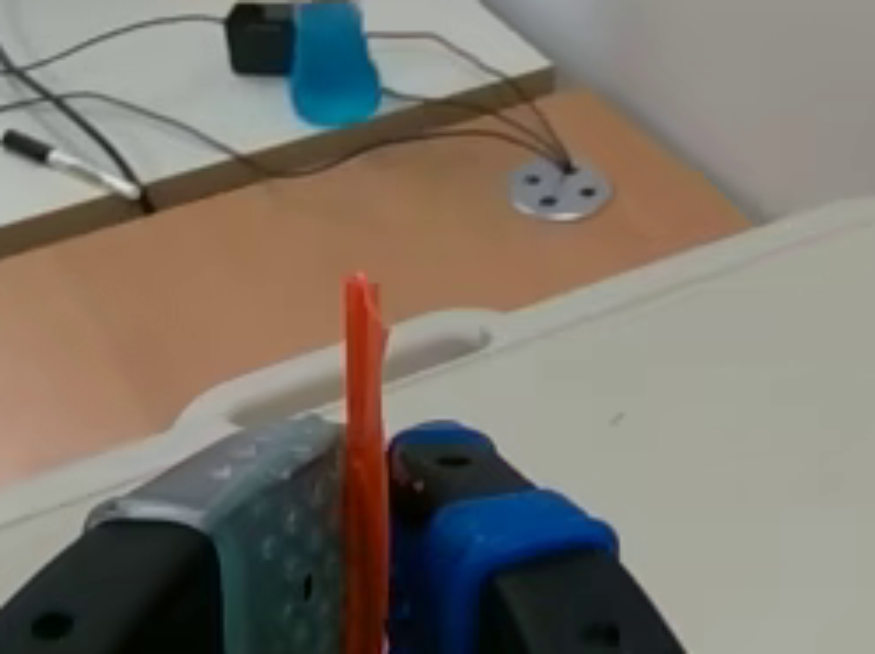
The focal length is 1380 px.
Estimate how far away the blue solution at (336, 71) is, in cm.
99.7
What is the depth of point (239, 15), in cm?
106.8
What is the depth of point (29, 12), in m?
1.166
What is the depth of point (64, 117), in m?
1.043
